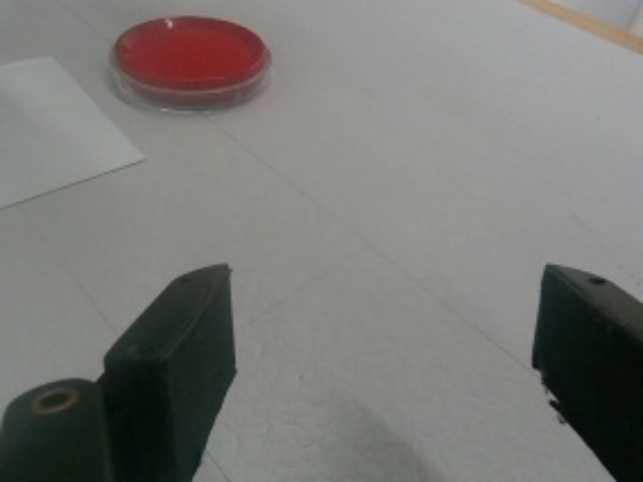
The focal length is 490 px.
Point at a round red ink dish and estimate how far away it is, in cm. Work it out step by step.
Pixel: (191, 62)
Opposite edges: (112, 63), (270, 63)
Apparent size = 270 − 112 = 158 px
Actual size ≈ 7.7 cm
Distance = focal length × actual size / apparent size = 490 × 7.7 / 158 = 23.9 cm
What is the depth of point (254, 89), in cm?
25.3
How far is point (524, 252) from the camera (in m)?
0.199
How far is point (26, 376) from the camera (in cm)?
14.1
